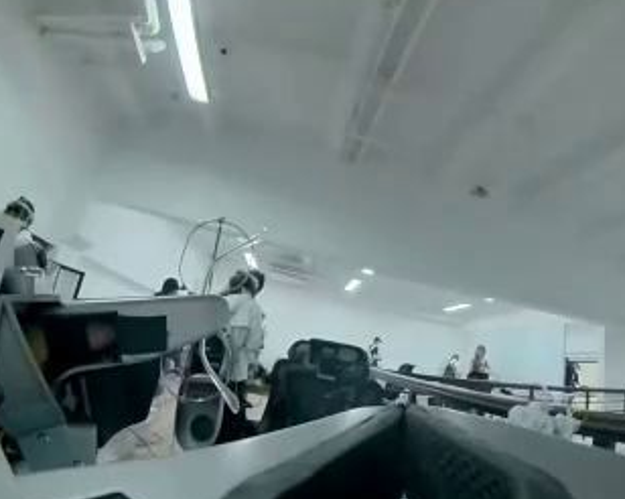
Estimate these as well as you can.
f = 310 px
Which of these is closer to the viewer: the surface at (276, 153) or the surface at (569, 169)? the surface at (569, 169)
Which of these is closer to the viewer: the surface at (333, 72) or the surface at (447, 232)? the surface at (333, 72)
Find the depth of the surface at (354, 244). approx. 3.46 metres
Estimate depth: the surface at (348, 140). approx. 3.32 metres
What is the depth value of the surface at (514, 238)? approx. 3.41 metres
